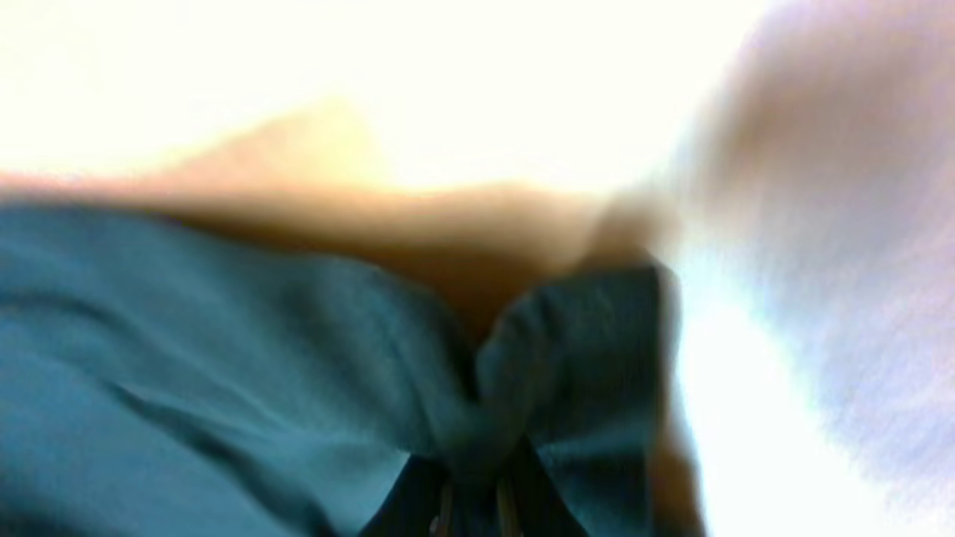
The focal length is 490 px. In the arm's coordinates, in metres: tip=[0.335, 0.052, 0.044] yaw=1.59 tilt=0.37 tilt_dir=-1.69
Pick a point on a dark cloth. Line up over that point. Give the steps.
Dark cloth: at (254, 393)
Going straight down, the gripper lands at: (532, 336)
Error right in the image ~ -0.097 m
Error up in the image ~ -0.038 m
Image right, in the arm's axes = (cos(yaw), sin(yaw)) = (cos(1.59), sin(1.59)) = (-0.019, 1.000)
Image up, in the arm's axes = (-sin(yaw), cos(yaw)) = (-1.000, -0.019)
Move = error right * image right + error up * image up = -0.097 * (-0.019, 1.000) + (-0.038) * (-1.000, -0.019) = (0.040, -0.096) m
Goal = tip + move = (0.335, 0.052) + (0.040, -0.096) = (0.375, -0.044) m
Distance to move = sqrt(0.040**2 + (-0.096)**2) = 0.104 m
Lined up before the move (within 0.02 m)? 0.104 >= 0.02, so no
